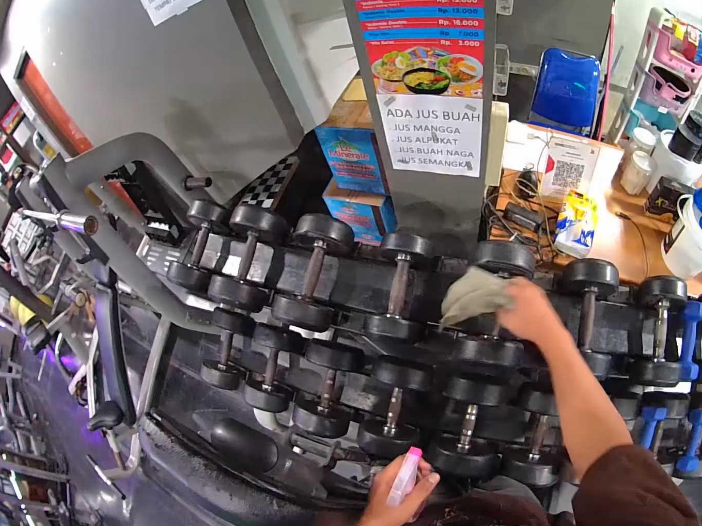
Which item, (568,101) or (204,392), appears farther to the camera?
(204,392)

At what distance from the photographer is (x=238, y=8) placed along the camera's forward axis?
636mm

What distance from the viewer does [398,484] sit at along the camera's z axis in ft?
1.090

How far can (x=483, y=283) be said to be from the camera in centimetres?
53.2

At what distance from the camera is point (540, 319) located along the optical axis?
421 millimetres

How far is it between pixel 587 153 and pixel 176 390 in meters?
2.424

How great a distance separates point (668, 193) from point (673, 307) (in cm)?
39.9

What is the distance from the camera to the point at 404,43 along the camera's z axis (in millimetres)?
454

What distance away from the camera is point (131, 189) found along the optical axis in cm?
167.6

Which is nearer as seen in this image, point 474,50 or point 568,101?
point 474,50

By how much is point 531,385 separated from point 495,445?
236mm

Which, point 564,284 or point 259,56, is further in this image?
point 259,56

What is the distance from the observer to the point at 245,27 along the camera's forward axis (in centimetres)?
70.7

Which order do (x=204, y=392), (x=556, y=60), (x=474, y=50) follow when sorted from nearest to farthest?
(x=474, y=50), (x=556, y=60), (x=204, y=392)

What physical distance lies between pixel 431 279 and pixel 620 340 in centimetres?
48.9

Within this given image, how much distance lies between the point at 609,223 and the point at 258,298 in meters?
1.042

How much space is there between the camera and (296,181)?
1975mm

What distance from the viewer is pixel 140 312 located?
2277mm

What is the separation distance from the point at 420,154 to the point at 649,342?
2.352 ft

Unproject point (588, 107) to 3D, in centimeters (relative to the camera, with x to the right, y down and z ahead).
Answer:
(133.8, -93.9, 131.4)

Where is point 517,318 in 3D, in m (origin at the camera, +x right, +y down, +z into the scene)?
(0.261, 0.090, 0.452)

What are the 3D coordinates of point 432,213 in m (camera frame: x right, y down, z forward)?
(0.239, -0.147, 0.914)

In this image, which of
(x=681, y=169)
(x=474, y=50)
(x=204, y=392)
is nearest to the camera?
(x=474, y=50)
